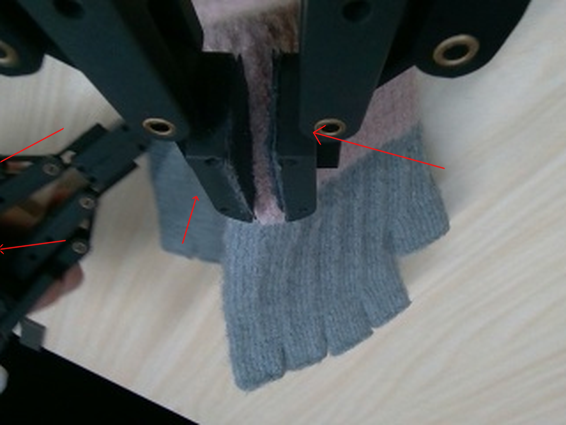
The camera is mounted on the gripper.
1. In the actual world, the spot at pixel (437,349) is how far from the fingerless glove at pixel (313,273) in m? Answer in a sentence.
Measured point to point, the spot at pixel (437,349) and the fingerless glove at pixel (313,273) are 0.150 metres apart.
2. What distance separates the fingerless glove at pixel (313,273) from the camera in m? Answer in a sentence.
Measured from the camera, the fingerless glove at pixel (313,273) is 0.167 metres away.
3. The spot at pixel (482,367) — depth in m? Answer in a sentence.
In this image, the depth of the spot at pixel (482,367) is roughly 0.261 metres.
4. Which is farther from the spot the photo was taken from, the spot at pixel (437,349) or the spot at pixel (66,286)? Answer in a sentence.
For the spot at pixel (437,349) versus the spot at pixel (66,286), the deeper object is the spot at pixel (437,349).
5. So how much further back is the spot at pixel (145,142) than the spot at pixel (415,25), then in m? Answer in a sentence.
Measured from the camera, the spot at pixel (145,142) sits behind the spot at pixel (415,25) by 0.133 metres.
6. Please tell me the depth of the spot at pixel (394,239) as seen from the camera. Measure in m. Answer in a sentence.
From where the picture was taken, the spot at pixel (394,239) is about 0.182 metres away.
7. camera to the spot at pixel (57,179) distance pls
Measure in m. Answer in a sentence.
The estimated depth of the spot at pixel (57,179) from the camera is 0.178 metres.
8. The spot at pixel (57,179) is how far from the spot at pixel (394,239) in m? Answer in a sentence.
Taking depth into account, the spot at pixel (394,239) and the spot at pixel (57,179) are 0.158 metres apart.
